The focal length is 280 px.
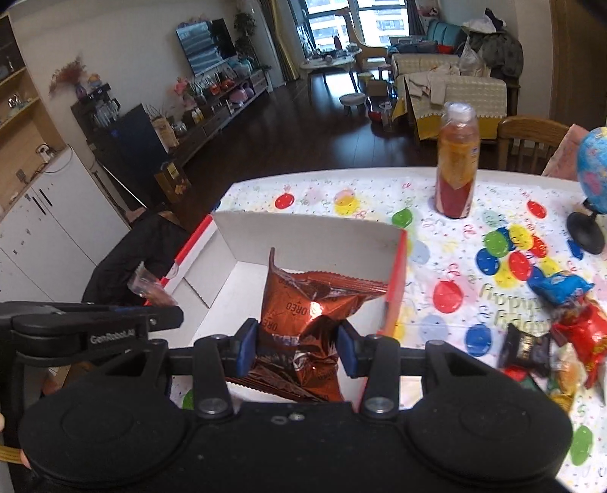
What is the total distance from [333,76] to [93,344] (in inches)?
177.65

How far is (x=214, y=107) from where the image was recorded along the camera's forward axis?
2801 millimetres

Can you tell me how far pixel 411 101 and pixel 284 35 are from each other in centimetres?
339.8

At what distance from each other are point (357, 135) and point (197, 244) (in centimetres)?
220.7

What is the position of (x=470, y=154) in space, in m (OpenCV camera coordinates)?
(0.244, -0.147, 0.327)

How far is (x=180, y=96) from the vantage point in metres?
2.55

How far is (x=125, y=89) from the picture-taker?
190.2cm

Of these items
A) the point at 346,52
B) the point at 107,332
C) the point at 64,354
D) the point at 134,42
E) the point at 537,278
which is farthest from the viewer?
the point at 346,52

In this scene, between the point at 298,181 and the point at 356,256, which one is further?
the point at 298,181

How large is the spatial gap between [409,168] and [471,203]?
0.17 m

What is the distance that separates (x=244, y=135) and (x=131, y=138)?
1.31 meters

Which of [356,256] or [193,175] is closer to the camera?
[356,256]

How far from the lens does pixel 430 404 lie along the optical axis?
0.175ft

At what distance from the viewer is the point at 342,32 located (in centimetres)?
342.1

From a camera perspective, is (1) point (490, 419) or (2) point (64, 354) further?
(2) point (64, 354)

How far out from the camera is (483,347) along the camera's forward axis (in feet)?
0.90

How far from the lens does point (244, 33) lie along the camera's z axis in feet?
10.39

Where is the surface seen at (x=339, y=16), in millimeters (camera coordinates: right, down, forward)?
(669, -3845, 3237)

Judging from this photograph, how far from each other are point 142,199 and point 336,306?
240.5 cm

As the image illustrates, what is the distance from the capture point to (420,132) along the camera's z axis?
1682 millimetres

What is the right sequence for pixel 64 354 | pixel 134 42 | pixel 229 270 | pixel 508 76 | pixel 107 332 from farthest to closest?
pixel 134 42 > pixel 508 76 > pixel 229 270 > pixel 107 332 > pixel 64 354

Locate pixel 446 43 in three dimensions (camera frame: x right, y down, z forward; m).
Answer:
(1.570, -2.267, 2.015)

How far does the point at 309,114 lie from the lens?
2813mm
